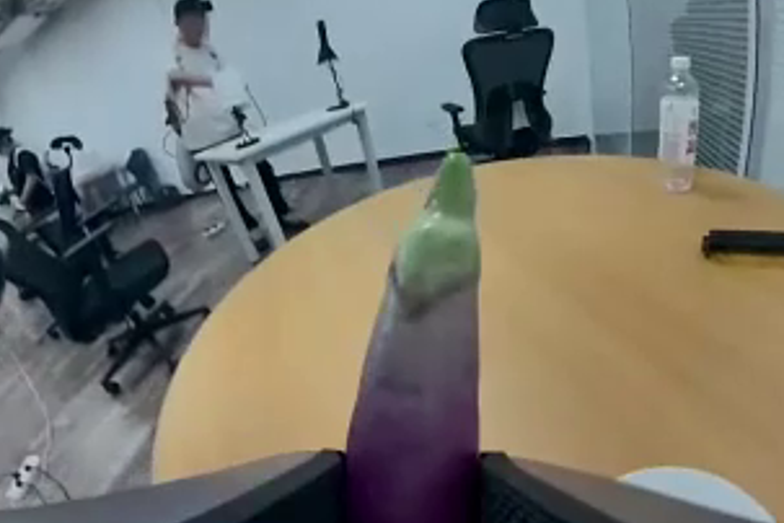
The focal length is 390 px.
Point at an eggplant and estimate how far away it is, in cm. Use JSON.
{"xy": [420, 467], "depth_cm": 10.3}
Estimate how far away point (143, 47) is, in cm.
311.4
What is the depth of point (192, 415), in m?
0.373
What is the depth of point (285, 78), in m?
3.132
